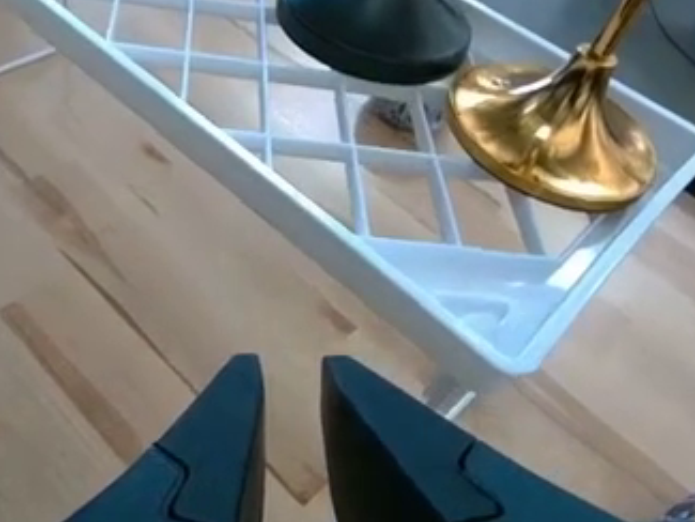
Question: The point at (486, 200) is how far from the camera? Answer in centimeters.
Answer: approx. 44.3 cm

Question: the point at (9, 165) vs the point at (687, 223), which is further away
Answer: the point at (687, 223)

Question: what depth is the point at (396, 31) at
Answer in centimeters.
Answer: approx. 23.6 cm

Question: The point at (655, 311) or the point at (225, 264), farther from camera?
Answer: the point at (655, 311)

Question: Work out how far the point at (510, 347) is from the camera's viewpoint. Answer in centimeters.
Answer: approx. 16.3 cm

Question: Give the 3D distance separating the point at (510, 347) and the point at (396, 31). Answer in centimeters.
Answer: approx. 12.1 cm

